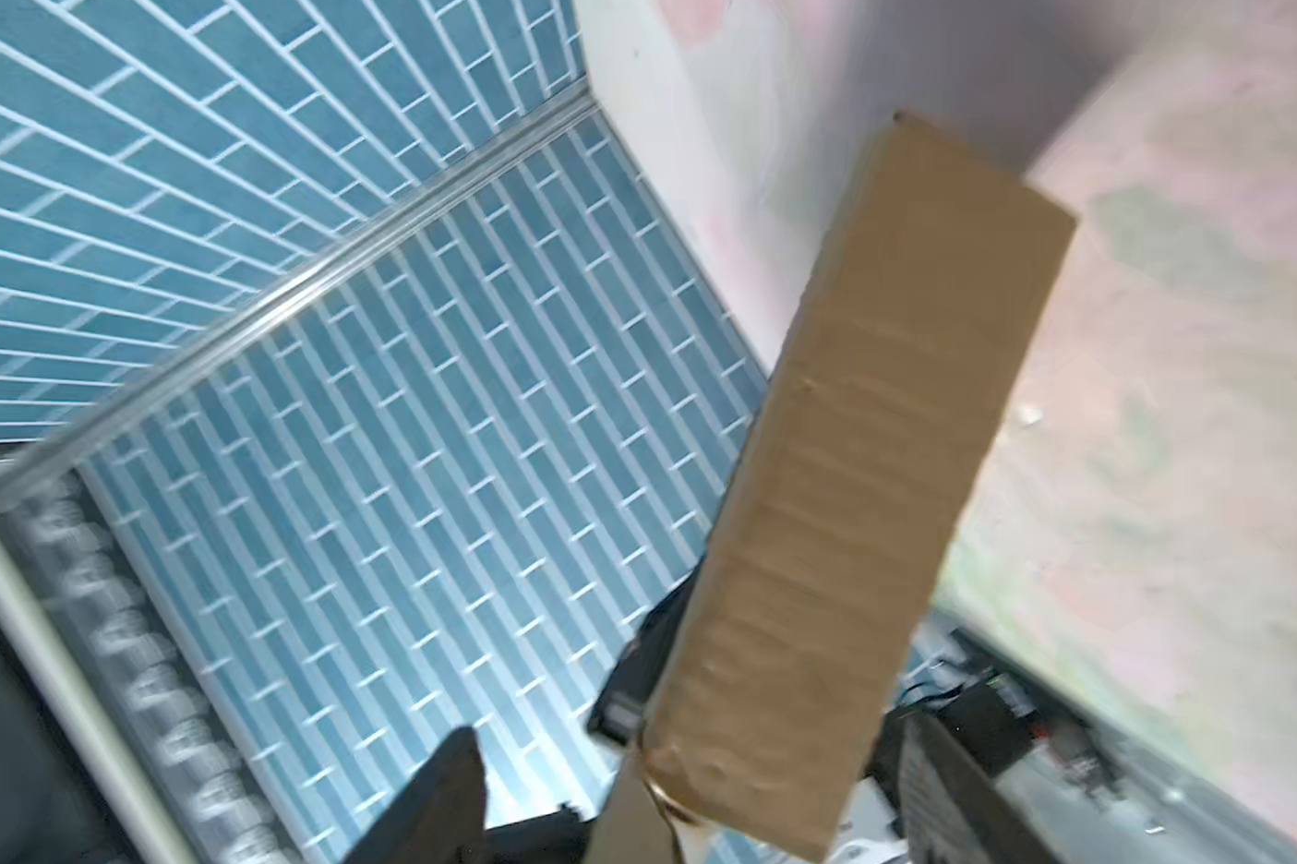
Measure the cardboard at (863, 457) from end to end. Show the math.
Real span ~ 15.0 cm
Edges: (723, 823), (979, 160)
Span in the image = sqrt((979 - 723)**2 + (823 - 160)**2) = 711 px
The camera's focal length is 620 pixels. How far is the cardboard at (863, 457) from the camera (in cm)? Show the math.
Depth = focal length * real span / span in the image = 620 * 15.0 / 711 = 13.1 cm
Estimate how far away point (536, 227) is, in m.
0.864
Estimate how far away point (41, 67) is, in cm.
42.4
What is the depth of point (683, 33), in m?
0.418
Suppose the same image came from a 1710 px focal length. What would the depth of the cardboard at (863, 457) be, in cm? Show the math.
Depth = focal length * real span / span in the image = 1710 * 15.0 / 711 = 36.1 cm
